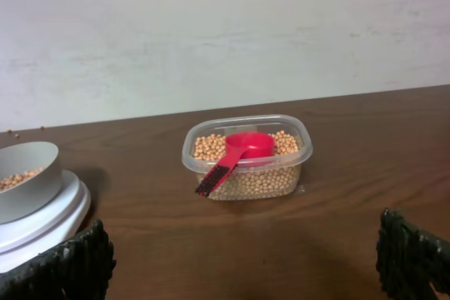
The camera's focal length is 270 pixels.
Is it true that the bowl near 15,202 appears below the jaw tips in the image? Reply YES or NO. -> NO
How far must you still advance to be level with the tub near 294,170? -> 21.3 cm
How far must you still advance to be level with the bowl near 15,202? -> 16.2 cm
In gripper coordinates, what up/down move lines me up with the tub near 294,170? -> 8.7 cm down
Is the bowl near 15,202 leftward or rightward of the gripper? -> left
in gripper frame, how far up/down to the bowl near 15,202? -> 10.0 cm down
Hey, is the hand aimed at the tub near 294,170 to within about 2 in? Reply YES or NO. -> NO
